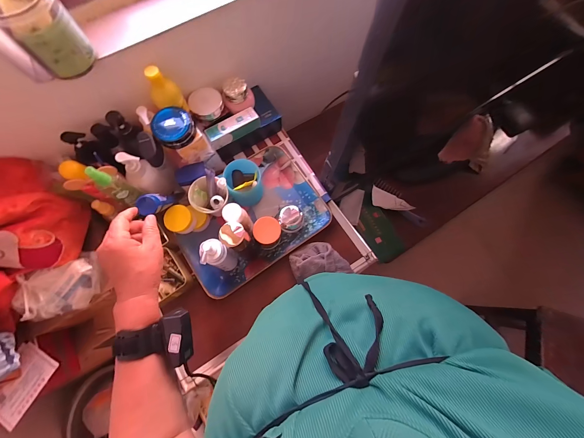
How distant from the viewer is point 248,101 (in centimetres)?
58.0

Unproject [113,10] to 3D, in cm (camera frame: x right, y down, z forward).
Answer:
(-30.8, -36.0, 43.3)

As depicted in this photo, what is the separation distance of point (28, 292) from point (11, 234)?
0.109 m

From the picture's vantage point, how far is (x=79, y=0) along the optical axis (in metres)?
0.401

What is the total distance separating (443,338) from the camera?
208 mm

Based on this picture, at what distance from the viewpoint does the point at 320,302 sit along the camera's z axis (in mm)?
282

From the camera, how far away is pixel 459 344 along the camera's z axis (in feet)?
0.685

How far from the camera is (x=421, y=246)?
6.366ft

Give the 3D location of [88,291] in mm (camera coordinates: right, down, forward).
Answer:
(-403, 143, 496)

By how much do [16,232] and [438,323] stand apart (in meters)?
0.624

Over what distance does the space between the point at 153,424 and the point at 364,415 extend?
28.7 centimetres

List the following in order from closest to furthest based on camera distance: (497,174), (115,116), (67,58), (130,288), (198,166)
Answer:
(130,288) → (67,58) → (115,116) → (198,166) → (497,174)

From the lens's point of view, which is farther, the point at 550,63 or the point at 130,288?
the point at 550,63

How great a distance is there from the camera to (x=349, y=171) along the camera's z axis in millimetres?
704

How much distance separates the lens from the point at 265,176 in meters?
0.641

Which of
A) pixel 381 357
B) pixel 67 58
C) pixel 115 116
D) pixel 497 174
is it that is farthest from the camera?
pixel 497 174

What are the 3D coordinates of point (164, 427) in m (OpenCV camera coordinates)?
(-0.157, 0.258, 0.311)

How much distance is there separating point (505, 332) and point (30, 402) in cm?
204.4

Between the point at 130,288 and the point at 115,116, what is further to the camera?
the point at 115,116

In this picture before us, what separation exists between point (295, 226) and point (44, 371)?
1.899 feet

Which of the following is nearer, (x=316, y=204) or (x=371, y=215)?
(x=316, y=204)

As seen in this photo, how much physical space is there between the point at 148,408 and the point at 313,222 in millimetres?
431

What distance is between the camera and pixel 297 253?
573 mm
